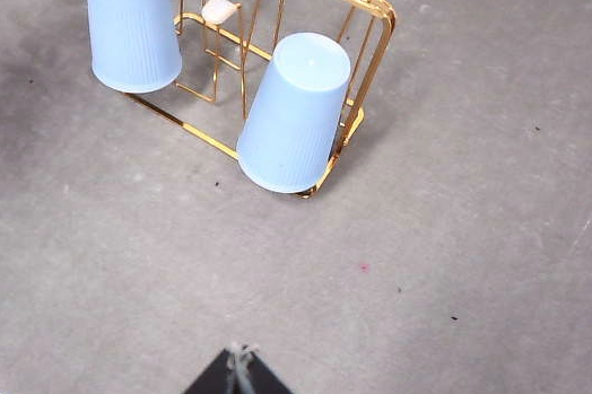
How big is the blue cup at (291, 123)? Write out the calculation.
True span ~ 12.5 cm
Edge pixels: (270, 188), (321, 35)
Span in the image = sqrt((321 - 270)**2 + (188 - 35)**2) = 161 px
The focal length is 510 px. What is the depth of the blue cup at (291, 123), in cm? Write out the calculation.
Distance = focal length * true span / span in the image = 510 * 12.5 / 161 = 39.6 cm
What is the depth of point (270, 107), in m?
0.38
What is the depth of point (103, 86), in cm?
51.3
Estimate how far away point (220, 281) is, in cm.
45.0
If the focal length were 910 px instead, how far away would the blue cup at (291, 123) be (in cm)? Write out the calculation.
Distance = focal length * true span / span in the image = 910 * 12.5 / 161 = 70.7 cm
